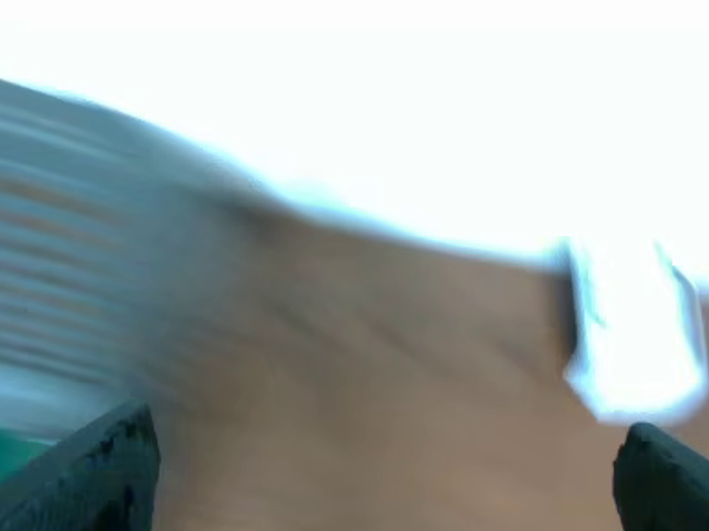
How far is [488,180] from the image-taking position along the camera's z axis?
51.4 centimetres

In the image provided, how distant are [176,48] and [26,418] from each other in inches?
11.01

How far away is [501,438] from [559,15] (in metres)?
0.317

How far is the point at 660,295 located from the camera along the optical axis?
47.6 cm

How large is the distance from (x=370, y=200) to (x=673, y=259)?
1.009 feet

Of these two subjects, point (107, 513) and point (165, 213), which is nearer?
point (107, 513)

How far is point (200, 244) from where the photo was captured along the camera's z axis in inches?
21.22

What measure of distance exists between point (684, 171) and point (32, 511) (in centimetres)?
52.6

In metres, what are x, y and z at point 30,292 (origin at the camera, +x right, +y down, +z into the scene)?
(-0.261, 0.021, 0.494)

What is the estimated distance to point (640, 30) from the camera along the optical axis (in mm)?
380

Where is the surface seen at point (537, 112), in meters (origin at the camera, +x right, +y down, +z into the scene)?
(0.141, -0.118, 0.446)

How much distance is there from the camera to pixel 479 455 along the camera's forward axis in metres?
0.464

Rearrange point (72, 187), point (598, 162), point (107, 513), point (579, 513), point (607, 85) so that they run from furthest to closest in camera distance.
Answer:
point (72, 187) > point (598, 162) > point (579, 513) > point (607, 85) > point (107, 513)

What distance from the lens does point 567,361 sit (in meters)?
0.517

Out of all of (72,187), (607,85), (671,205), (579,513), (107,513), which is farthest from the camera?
(72,187)

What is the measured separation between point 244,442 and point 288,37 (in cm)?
29.6

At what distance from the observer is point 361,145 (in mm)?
498

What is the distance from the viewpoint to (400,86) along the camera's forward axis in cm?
44.2

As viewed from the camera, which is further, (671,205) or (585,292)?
(671,205)

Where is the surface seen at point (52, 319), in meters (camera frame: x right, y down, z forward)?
(-0.238, 0.042, 0.483)

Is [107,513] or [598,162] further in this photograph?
[598,162]

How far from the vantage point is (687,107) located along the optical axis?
42.5cm

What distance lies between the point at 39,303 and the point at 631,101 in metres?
0.487
